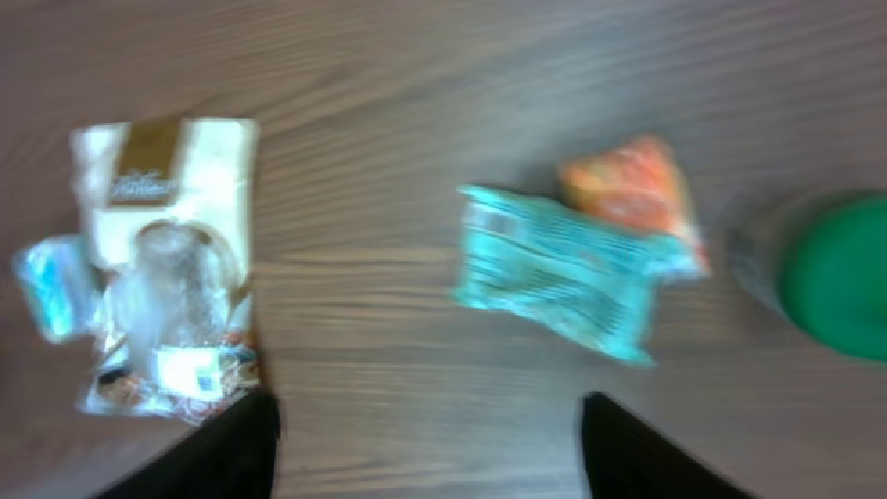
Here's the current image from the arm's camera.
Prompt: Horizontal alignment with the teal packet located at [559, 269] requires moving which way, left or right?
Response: Right

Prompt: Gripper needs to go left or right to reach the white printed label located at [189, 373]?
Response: Left

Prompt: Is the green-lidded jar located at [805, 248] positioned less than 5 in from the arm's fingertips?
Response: No

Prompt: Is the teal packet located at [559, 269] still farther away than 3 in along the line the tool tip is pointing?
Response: Yes

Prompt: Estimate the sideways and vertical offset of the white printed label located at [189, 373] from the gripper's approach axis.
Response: Left: 7.3 in / down: 5.8 in

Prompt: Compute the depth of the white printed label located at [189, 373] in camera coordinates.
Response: 12.9 in

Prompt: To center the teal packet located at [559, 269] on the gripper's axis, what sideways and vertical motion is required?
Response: Right: 2.6 in / down: 1.7 in

